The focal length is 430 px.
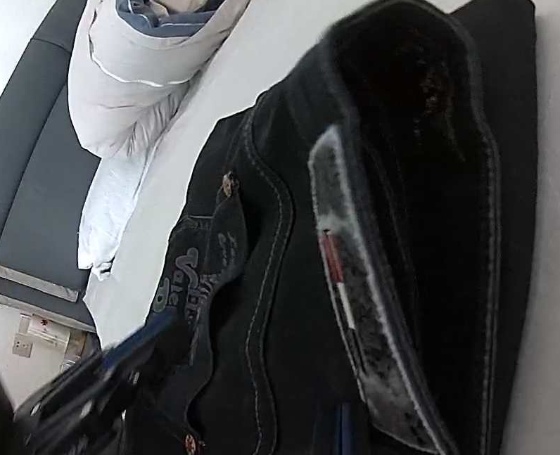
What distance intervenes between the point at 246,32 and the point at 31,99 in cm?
119.5

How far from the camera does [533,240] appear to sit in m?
0.093

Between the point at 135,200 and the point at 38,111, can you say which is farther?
the point at 38,111

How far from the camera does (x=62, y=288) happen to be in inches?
57.05

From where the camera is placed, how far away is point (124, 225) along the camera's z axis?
43.40 inches

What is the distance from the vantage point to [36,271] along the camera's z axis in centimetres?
142.3

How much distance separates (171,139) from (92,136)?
0.878 feet

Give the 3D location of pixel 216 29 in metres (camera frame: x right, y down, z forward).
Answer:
(-0.135, -0.394, 0.791)

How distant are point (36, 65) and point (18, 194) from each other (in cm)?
51.5

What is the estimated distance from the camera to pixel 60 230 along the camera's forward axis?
1.437m

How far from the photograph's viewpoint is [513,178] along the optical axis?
0.322 feet

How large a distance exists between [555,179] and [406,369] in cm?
6.2

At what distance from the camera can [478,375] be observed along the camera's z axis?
0.087 m

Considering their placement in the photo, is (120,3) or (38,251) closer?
(120,3)

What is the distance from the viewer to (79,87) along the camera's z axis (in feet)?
2.959

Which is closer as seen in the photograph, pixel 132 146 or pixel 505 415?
pixel 505 415

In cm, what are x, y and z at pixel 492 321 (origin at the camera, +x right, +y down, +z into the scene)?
(4.9, 2.1, 9.0)
